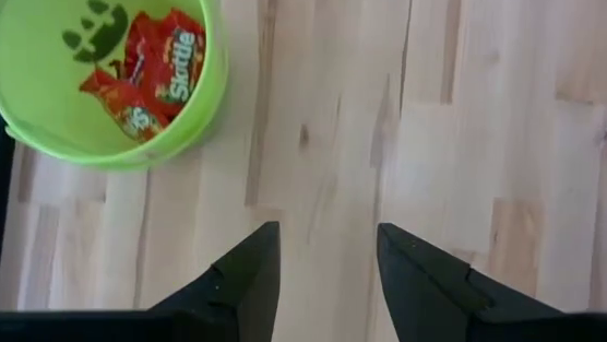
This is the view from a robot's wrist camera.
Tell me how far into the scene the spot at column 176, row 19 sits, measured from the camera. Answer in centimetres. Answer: Estimated at 25.5 cm.
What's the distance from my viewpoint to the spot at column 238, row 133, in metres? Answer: Maybe 0.322 m.
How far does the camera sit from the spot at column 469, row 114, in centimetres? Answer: Depth: 31.4 cm.
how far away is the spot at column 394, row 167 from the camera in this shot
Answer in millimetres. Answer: Its depth is about 315 mm.
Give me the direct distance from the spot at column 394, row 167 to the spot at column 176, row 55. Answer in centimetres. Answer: Estimated: 20.0 cm.
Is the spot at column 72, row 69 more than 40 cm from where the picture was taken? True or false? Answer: false
